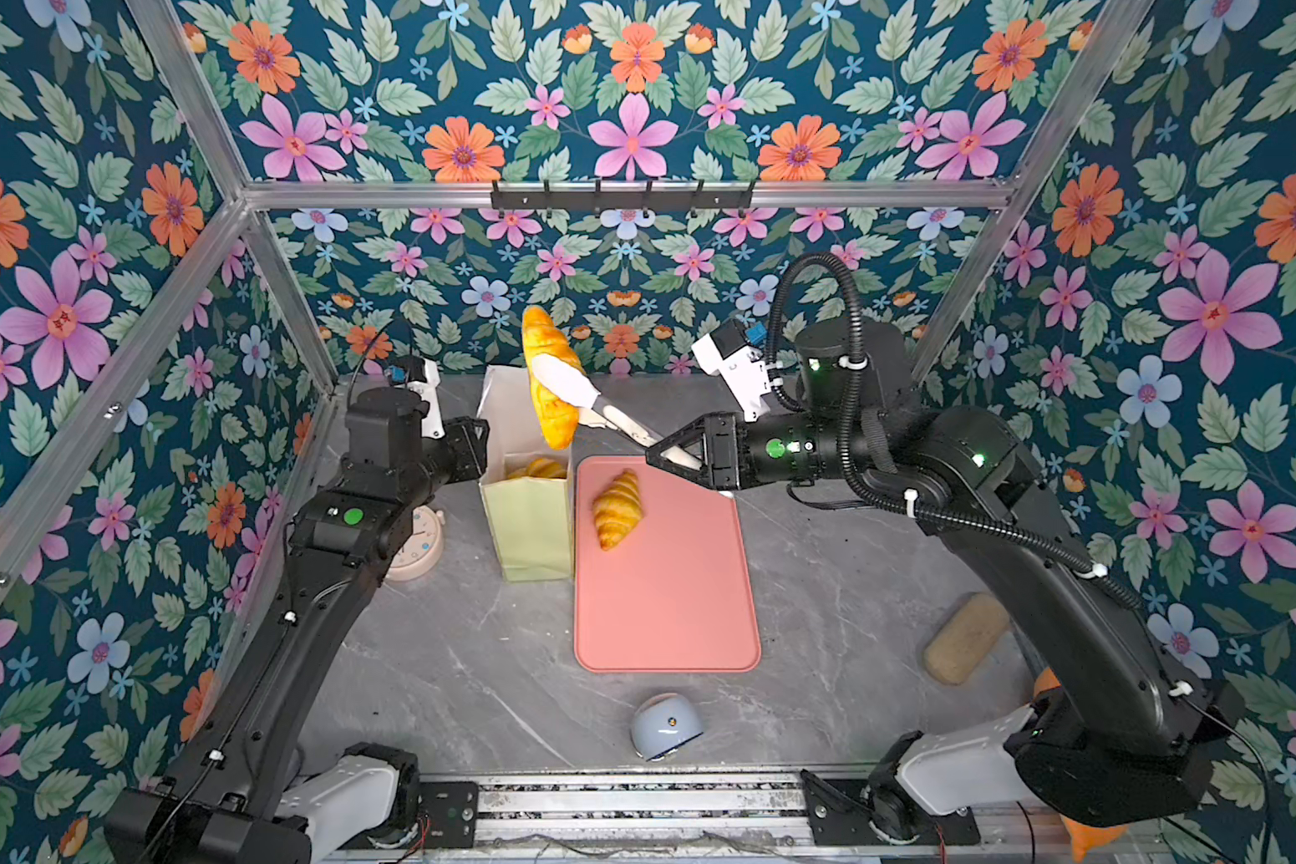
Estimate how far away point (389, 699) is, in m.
0.86
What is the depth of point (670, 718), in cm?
73.9
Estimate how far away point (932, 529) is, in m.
0.43
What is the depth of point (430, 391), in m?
0.66
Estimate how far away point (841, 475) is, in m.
0.45
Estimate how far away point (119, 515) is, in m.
0.75
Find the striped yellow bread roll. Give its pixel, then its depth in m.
(541, 467), 0.949 m
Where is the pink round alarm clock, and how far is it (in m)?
(417, 558), 0.951 m
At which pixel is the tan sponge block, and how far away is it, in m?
(948, 655), 0.864 m
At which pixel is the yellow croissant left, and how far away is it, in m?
(617, 506), 0.985 m
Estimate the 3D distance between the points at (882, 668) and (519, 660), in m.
0.52
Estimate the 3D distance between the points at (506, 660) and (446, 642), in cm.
9.5
